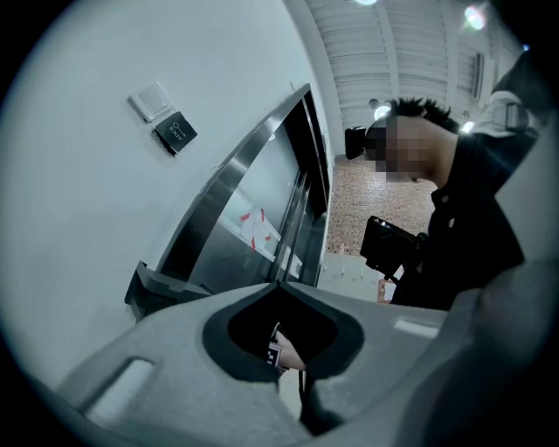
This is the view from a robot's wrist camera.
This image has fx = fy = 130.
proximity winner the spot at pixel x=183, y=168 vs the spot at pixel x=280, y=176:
the spot at pixel x=183, y=168
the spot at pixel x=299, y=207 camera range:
5.2 feet
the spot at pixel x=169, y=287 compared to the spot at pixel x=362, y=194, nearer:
the spot at pixel x=169, y=287
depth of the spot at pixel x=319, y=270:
6.5 feet
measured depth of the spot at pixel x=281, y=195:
4.0 feet
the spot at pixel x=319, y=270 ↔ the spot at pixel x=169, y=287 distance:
6.9 feet
